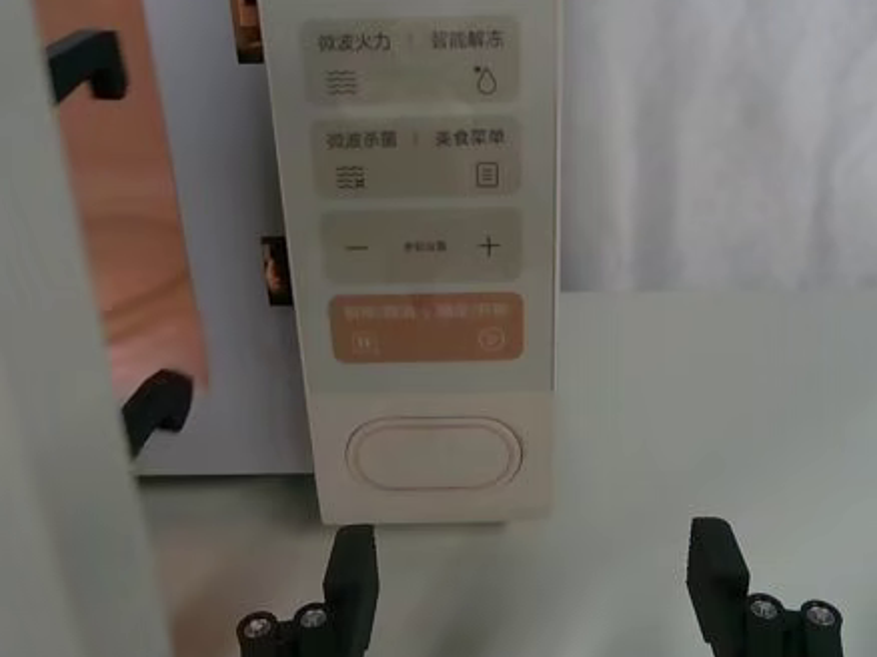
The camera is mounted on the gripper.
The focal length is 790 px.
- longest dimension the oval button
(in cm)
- About 5.8 centimeters, I think.
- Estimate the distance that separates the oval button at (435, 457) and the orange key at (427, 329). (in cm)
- approx 4.7 centimeters
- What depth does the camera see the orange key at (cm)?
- Approximately 24.4 centimeters.
